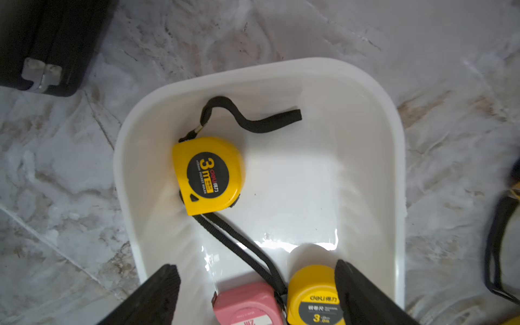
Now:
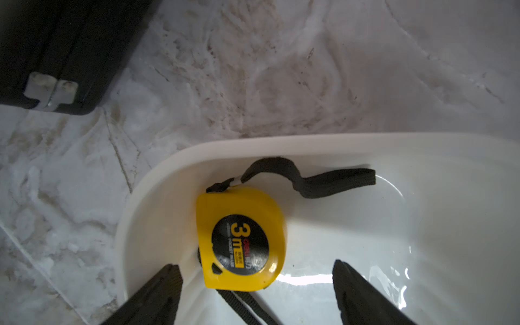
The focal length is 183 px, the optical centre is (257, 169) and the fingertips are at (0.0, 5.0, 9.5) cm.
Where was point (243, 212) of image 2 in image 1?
[207, 149]
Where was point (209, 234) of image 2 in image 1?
[184, 172]
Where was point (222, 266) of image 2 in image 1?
[198, 194]
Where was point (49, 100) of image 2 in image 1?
[40, 82]
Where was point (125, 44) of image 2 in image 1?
[96, 32]
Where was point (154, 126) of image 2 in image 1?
[130, 100]
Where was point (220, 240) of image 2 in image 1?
[193, 174]
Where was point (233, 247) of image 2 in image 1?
[203, 177]
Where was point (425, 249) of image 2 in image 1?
[342, 161]
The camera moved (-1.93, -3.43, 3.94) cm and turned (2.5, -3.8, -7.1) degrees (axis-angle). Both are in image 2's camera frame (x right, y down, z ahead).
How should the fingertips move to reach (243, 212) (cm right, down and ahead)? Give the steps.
Match in image 1: (207, 149)
Lens distortion: small
With the camera's turn undone = (207, 149) rotated by (-2.5, 3.8, 7.1) degrees = (222, 152)
Disparity in y = 152 - 212 = -60 px
Pixels from centre = 152 - 169 = -17 px
Depth = (focal length * move down - pixels from centre * move ahead) / disparity = (183 * (-3.43) - (-17) * 3.94) / (-60) = (-627.69 - (-66.98)) / (-60) = -560.71 / (-60) = 9.3 cm
Right of the camera = (x - centre x) * depth / focal length = (243 - 257) * 9.3 / 183 = -0.7 cm
Down from the camera = (y - centre y) * depth / focal length = (212 - 169) * 9.3 / 183 = 2.2 cm
From the fingertips = (right, down, depth) - fingertips = (-0.7, 2.2, 9.3) - (0.0, 5.0, 9.5) = (-0.7, -2.8, -0.2) cm
Between the fingers? no
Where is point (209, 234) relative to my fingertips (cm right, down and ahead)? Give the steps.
Match in image 1: (184, 172)
Lens distortion: small
With the camera's turn undone = (184, 172) rotated by (-2.5, 3.8, 7.1) degrees = (197, 172)
Disparity in y = 172 - 234 = -62 px
Pixels from centre = 172 - 169 = 3 px
Depth = (focal length * move down - pixels from centre * move ahead) / disparity = (183 * (-3.43) - 3 * 3.94) / (-62) = (-627.69 - 11.82) / (-62) = -639.51 / (-62) = 10.3 cm
Right of the camera: about -2.7 cm
Down from the camera: about 3.4 cm
From the fingertips = (right, down, depth) - fingertips = (-2.7, 3.4, 10.3) - (0.0, 5.0, 9.5) = (-2.7, -1.6, 0.8) cm
Between the fingers? maybe
